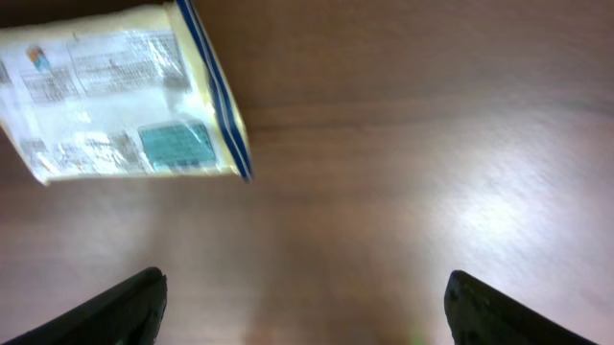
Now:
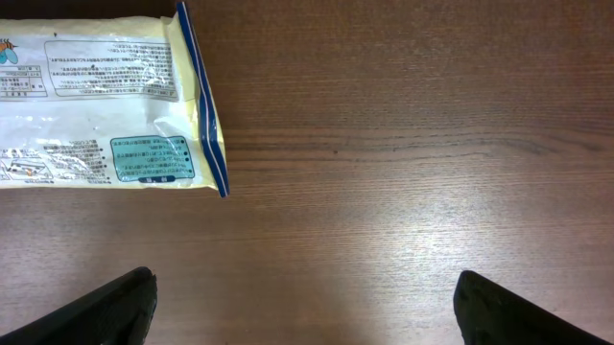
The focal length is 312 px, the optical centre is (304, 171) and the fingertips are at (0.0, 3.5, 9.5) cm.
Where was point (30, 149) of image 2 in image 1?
[74, 142]
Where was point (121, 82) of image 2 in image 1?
[139, 76]
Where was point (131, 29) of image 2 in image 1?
[138, 20]
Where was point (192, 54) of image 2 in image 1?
[197, 41]
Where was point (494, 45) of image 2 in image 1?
out of view
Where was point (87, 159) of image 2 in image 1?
[121, 148]
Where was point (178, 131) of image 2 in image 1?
[197, 118]
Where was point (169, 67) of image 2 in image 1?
[178, 56]
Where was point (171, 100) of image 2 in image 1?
[185, 88]
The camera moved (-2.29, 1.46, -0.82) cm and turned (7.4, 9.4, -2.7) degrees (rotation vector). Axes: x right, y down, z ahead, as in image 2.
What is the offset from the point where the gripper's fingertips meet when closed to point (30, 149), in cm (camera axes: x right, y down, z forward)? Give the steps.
Match in image 1: (74, 142)
Lens distortion: small
Corrected for the turn = (74, 142) rotated by (-7.4, -9.4, 2.7) degrees = (-14, 167)
Disparity in x = -14 - 30 = -44 px
Pixels from centre = -14 - 304 = -318 px
Depth = (focal length · move right - pixels from centre · move ahead) / disparity = (312 · (-2.29) - (-318) · (-0.82)) / (-44) = (-714.48 - 260.76) / (-44) = -975.24 / (-44) = 22.2 cm
Right of the camera ≈ -19.7 cm
Down from the camera ≈ -1.5 cm
Offset = (right, down, depth) - fingertips = (-19.7, -1.5, 22.2) - (0.0, 3.5, 9.5) = (-19.7, -5.0, 12.7) cm
If I closed now, would that point be between the fingertips? no
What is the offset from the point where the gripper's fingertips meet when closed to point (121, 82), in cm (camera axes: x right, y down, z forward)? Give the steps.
Match in image 1: (139, 76)
Lens distortion: small
Corrected for the turn = (139, 76) rotated by (-7.4, -9.4, 2.7) degrees = (78, 102)
Disparity in x = 78 - 121 = -43 px
Pixels from centre = 78 - 304 = -226 px
Depth = (focal length · move right - pixels from centre · move ahead) / disparity = (312 · (-2.29) - (-226) · (-0.82)) / (-43) = (-714.48 - 185.32) / (-43) = -899.8 / (-43) = 20.9 cm
Right of the camera = (x - centre x) · depth / focal length = (121 - 304) · 20.9 / 312 = -12.3 cm
Down from the camera = (y - centre y) · depth / focal length = (82 - 171) · 20.9 / 312 = -6.0 cm
Offset = (right, down, depth) - fingertips = (-12.3, -6.0, 20.9) - (0.0, 3.5, 9.5) = (-12.3, -9.5, 11.4) cm
If I closed now, would that point be between the fingertips? no
